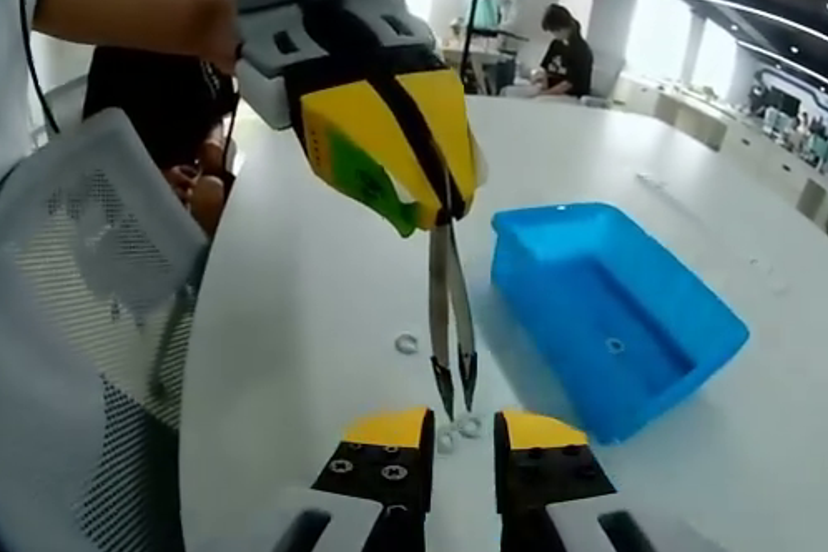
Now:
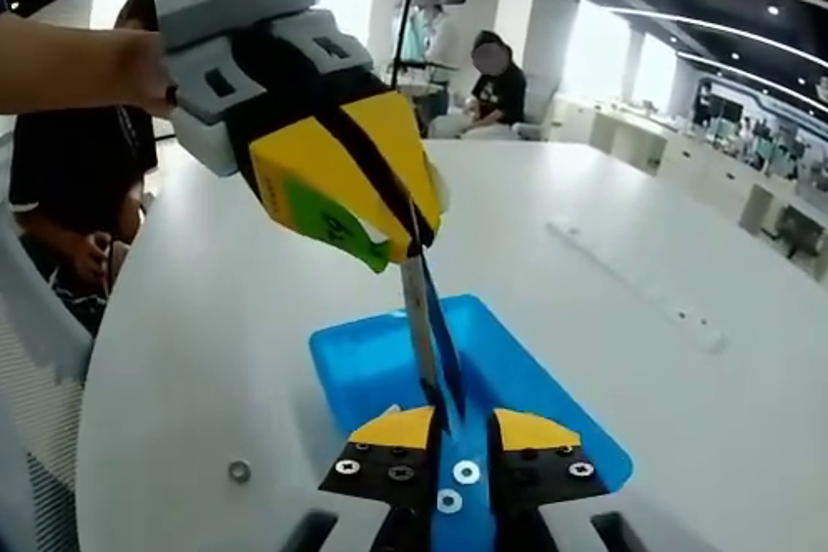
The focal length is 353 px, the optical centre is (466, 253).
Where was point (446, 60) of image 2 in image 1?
[518, 30]
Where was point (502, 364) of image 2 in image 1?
[635, 258]
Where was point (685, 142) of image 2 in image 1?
[744, 130]
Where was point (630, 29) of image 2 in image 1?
[692, 13]
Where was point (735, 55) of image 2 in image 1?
[794, 49]
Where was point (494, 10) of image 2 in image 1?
out of view
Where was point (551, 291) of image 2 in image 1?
[650, 224]
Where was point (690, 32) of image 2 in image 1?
[751, 21]
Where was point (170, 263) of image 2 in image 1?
[292, 176]
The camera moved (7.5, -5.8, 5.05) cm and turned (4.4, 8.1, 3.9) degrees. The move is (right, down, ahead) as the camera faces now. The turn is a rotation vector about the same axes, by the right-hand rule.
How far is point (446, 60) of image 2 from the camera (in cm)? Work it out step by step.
In image 1: (518, 30)
Lens distortion: too large to triangulate
Depth ≈ 180.8 cm
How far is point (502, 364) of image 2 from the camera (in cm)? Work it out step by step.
In image 1: (635, 258)
Lens distortion: too large to triangulate
Depth ≈ 22.9 cm
